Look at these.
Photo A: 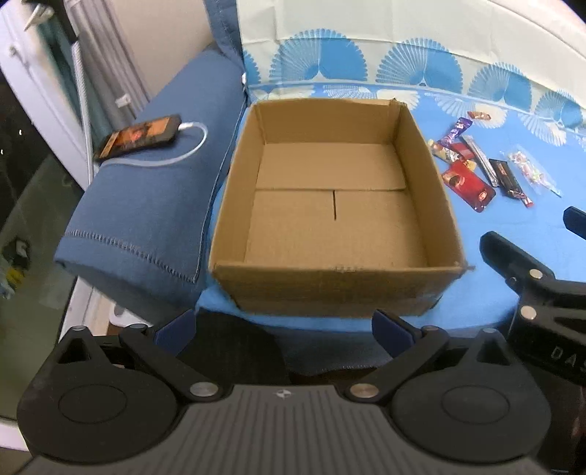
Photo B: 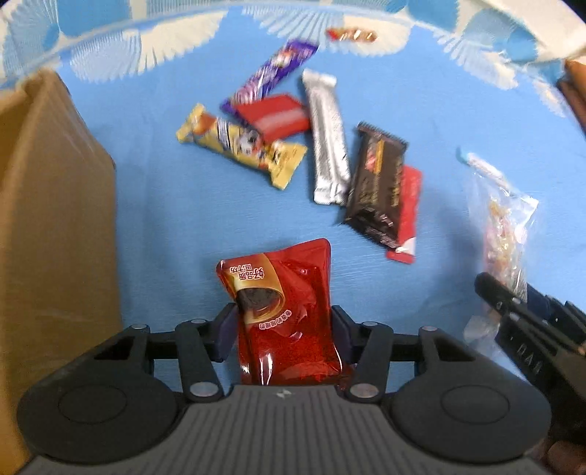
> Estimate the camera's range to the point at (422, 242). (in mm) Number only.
223
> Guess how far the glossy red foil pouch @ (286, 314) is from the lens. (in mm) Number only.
150
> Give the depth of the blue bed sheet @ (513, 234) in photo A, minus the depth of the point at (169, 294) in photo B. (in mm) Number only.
177
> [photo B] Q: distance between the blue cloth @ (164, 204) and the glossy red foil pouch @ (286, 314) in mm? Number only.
145
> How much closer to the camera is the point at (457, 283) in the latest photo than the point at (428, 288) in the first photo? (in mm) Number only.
61
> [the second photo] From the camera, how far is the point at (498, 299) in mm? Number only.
151
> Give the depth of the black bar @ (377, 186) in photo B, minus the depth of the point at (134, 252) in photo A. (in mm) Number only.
-59
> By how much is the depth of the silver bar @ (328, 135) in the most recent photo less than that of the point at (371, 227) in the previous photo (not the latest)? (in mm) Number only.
159
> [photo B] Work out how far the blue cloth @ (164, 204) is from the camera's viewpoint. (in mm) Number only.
217
